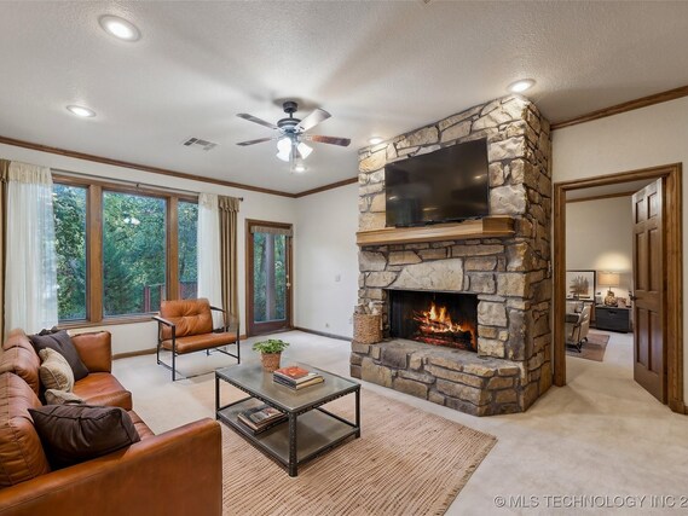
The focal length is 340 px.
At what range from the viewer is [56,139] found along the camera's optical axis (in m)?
3.75

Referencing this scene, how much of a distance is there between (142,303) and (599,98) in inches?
229

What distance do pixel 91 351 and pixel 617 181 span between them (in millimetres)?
4987

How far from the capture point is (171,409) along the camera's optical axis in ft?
9.78

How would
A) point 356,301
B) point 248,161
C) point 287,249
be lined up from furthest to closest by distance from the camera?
point 287,249
point 356,301
point 248,161

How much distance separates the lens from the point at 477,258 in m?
3.29

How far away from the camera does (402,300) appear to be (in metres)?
4.09

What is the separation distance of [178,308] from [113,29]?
10.6 feet

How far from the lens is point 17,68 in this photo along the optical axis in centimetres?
239

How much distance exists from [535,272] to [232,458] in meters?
2.93

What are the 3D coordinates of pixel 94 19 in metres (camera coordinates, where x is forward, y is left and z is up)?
(1.95, 1.47, 1.40)

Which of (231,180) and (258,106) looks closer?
(258,106)

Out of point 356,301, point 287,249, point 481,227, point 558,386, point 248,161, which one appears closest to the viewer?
point 481,227

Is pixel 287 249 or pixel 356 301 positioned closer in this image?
pixel 356 301

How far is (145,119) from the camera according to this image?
10.8 ft

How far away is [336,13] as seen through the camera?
6.52ft

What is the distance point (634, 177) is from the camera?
323 cm

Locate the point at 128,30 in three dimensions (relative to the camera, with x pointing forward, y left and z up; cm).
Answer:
(204, 132, 139)

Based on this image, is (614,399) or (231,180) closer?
(614,399)

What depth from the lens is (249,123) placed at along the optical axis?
3477 mm

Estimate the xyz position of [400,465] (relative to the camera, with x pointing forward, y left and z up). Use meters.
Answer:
(2.20, -0.35, -1.32)

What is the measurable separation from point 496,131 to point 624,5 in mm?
1188

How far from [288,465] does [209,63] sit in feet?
9.04
